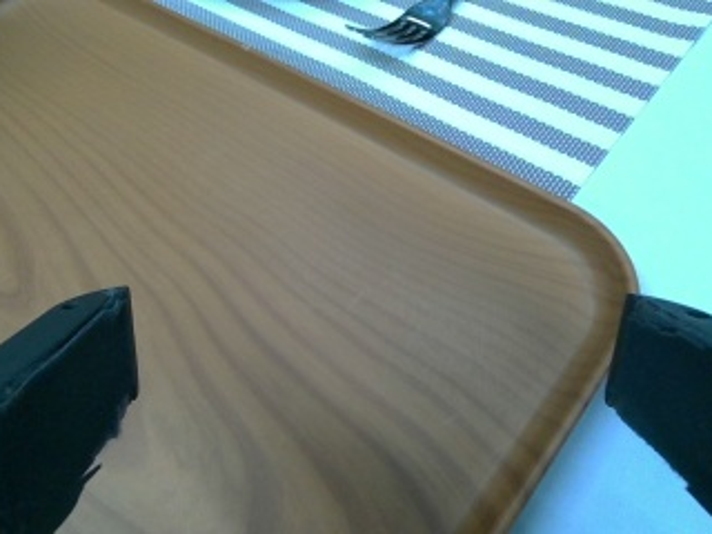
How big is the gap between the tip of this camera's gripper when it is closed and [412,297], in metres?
0.050

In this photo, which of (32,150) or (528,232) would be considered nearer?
(528,232)

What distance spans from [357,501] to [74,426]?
0.085m

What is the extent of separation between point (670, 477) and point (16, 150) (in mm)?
273

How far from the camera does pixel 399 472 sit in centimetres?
13.2

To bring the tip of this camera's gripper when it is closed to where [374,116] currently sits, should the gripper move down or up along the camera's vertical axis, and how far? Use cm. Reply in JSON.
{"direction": "up", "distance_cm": 6.8}

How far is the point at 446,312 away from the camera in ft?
0.511

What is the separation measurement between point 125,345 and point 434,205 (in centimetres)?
12.4

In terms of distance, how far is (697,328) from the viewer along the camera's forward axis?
0.257 ft

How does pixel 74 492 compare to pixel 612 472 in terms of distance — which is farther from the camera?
pixel 612 472

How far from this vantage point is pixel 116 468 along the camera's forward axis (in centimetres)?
13.6

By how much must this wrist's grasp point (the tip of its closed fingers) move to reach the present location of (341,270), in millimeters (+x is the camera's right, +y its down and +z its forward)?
(-6, -7, 53)

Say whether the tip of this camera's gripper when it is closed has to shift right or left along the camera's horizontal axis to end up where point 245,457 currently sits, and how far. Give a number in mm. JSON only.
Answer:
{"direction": "left", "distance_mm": 32}

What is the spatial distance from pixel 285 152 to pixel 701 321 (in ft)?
0.505

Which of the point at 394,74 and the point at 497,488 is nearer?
the point at 497,488

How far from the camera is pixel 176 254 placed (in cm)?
17.4

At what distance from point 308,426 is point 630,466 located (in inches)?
3.41

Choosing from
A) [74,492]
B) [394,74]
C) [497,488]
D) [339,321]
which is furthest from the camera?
[394,74]

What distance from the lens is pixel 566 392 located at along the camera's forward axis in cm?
13.9

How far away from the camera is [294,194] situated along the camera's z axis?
0.185 m

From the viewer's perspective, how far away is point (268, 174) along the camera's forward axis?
19.1 centimetres

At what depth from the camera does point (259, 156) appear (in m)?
0.197

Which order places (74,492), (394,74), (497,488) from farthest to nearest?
(394,74) → (497,488) → (74,492)

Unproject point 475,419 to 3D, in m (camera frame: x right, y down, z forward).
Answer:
(0.033, 0.043, 0.138)

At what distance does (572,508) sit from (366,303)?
0.079m

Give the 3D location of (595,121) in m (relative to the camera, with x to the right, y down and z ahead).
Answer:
(0.095, -0.058, 0.200)

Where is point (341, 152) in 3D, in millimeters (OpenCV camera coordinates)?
(-6, -46, 195)
